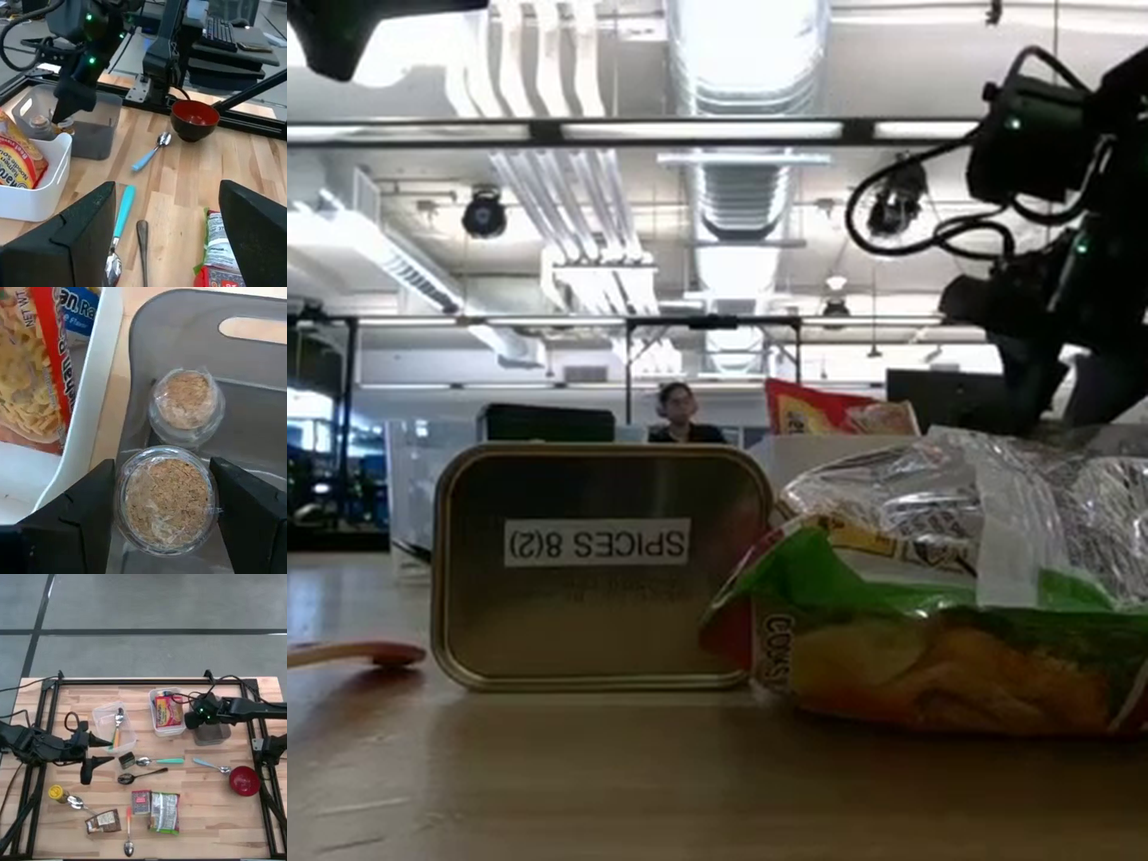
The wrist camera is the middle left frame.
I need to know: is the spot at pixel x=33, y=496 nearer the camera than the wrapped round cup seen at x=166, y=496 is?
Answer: no
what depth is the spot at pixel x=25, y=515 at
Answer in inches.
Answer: Close to 7.6 inches.
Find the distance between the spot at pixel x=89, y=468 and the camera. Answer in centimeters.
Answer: I'd estimate 18.8 centimeters.
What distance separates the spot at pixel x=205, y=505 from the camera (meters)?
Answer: 0.089 meters or so.
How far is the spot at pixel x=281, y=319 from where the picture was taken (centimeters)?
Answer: I'd estimate 12.3 centimeters.
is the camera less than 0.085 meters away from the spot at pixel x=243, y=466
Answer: no
